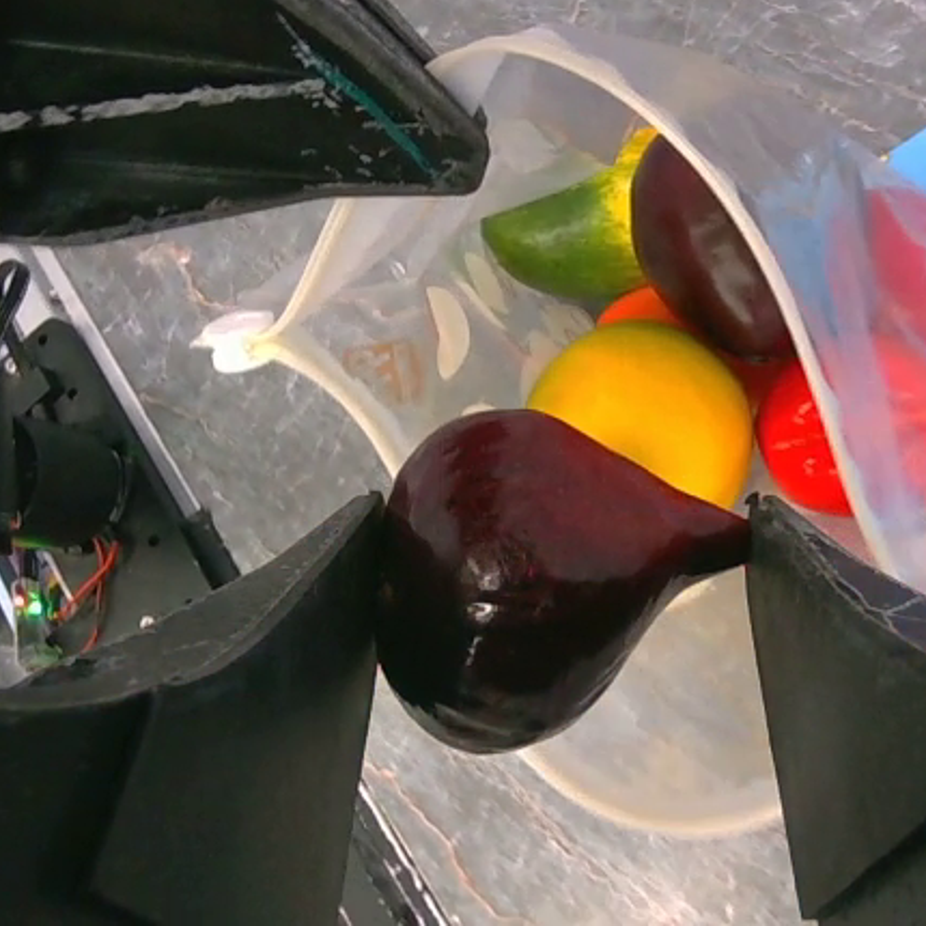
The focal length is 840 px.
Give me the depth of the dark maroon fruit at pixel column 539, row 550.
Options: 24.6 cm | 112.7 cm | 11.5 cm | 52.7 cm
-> 11.5 cm
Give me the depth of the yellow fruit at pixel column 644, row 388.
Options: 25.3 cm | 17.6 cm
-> 25.3 cm
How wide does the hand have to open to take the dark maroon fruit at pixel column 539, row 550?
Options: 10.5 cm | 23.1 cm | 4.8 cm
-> 4.8 cm
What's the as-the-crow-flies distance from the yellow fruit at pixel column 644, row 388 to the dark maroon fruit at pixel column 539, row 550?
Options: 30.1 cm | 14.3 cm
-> 14.3 cm
